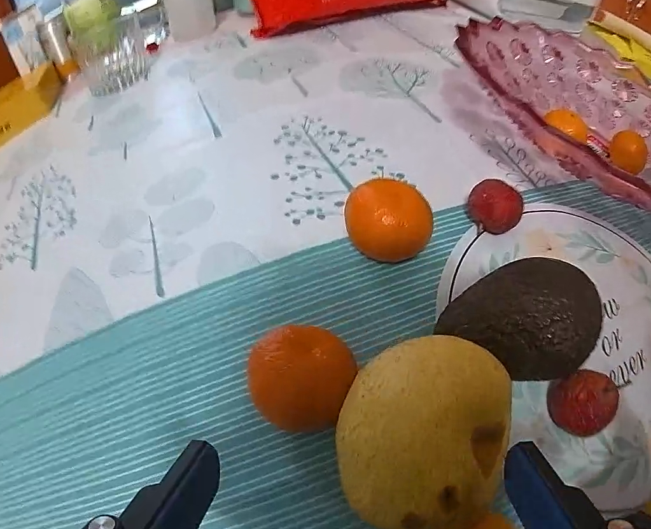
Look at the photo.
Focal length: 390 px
Which one is farther, camera-wise: the tree-patterned tablecloth seen at (118, 177) or the spot at pixel (58, 302)? Answer in a sentence. (Use missing if it's out of view.)
I'd go with the tree-patterned tablecloth seen at (118, 177).
What distance separates the spot at pixel (553, 69) from the camera? Tell me briefly.
Estimated at 12.3 inches.
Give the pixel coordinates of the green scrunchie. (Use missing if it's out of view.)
missing
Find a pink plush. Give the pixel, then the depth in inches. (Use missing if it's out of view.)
missing
